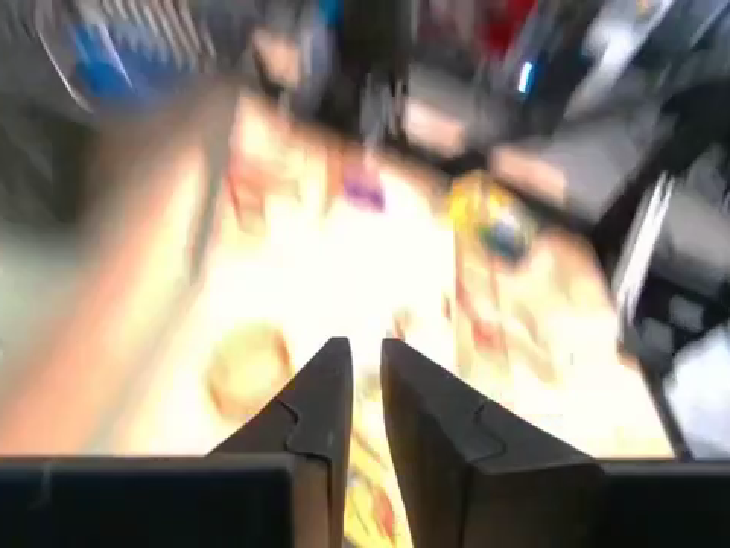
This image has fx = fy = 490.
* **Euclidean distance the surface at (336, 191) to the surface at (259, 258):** 14.4 centimetres
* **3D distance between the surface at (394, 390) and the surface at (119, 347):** 23.6 centimetres
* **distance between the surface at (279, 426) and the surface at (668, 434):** 46.2 centimetres
